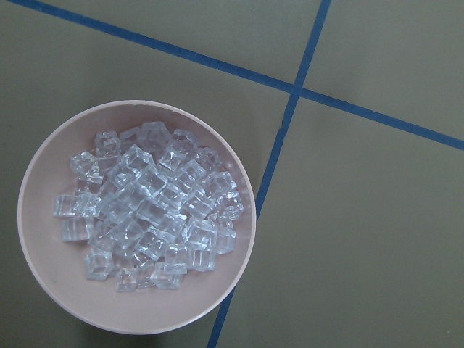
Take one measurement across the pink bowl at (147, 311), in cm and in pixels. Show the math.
True size ≈ 20.2 cm
Edges: (29, 164), (243, 270)
Size in the image = √((243 − 29)² + (270 − 164)²) = 239 px
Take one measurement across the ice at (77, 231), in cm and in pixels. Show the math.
True size ≈ 2.3 cm
Edges: (77, 217), (77, 241)
Size in the image = 241 − 217 = 24 px
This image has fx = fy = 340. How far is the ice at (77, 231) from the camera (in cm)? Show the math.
Distance from the camera = focal length × true size ÷ size in the image = 340 × 2.3 ÷ 24 = 32.6 cm
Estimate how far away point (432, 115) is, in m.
0.377
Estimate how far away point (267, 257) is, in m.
0.388
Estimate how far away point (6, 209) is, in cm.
37.9
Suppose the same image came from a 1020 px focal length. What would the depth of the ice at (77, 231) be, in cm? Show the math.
Distance from the camera = focal length × true size ÷ size in the image = 1020 × 2.3 ÷ 24 = 97.8 cm
